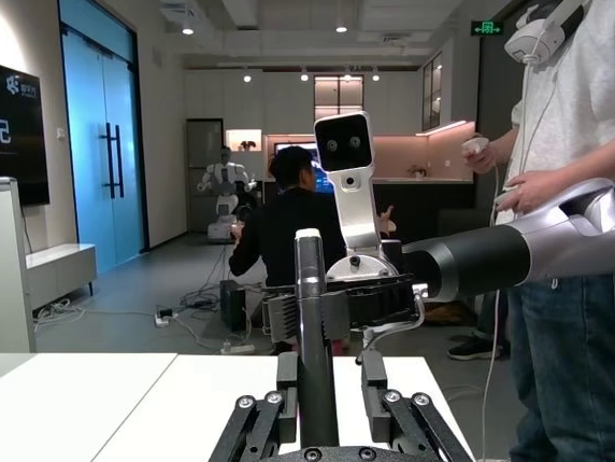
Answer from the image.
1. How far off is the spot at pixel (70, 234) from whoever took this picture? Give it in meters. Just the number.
3.84
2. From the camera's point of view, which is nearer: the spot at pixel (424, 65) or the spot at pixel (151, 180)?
spot at pixel (151, 180)
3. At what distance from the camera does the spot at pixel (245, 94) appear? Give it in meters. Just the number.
6.43
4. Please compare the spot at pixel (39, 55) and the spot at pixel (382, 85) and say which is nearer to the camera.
spot at pixel (39, 55)
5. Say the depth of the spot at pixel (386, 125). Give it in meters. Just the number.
6.44
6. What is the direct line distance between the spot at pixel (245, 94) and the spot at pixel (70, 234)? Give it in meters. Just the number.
3.55
